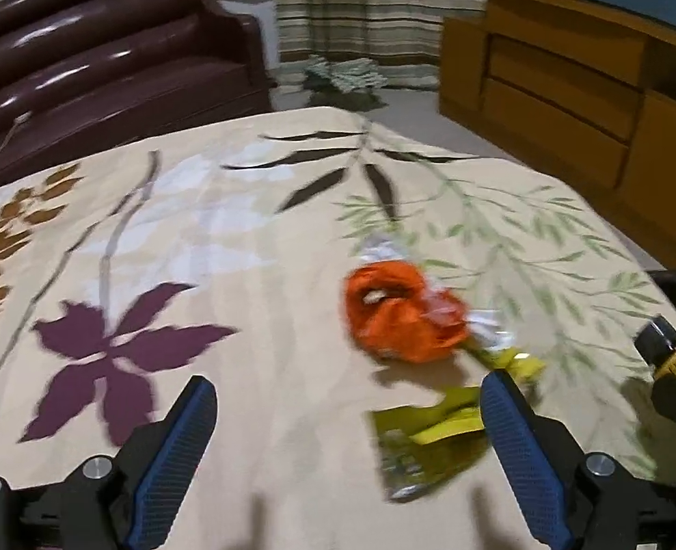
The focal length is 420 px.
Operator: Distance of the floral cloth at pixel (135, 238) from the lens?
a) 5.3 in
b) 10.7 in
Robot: b) 10.7 in
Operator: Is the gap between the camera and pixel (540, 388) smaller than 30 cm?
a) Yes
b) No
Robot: a) Yes
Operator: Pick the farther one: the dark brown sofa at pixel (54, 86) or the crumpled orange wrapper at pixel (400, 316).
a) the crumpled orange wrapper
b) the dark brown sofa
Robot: b) the dark brown sofa
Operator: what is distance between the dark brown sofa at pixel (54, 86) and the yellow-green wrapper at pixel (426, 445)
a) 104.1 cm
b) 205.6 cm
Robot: b) 205.6 cm
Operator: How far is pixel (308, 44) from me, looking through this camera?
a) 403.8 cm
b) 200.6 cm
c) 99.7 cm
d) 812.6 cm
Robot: b) 200.6 cm
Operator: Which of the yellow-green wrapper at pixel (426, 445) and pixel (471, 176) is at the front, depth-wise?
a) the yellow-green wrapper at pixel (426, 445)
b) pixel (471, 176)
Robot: a) the yellow-green wrapper at pixel (426, 445)
